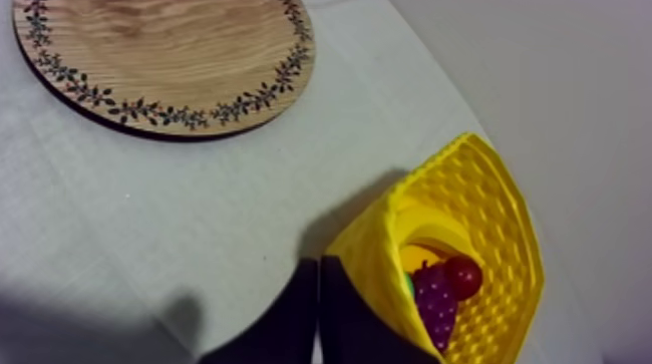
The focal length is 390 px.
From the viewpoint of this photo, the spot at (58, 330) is 0.176 m away.
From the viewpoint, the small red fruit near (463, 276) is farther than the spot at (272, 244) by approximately 0.075 m.
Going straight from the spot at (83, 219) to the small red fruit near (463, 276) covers 0.333 m.
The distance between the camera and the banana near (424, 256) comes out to 0.384 m.
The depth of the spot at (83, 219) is 0.211 m.
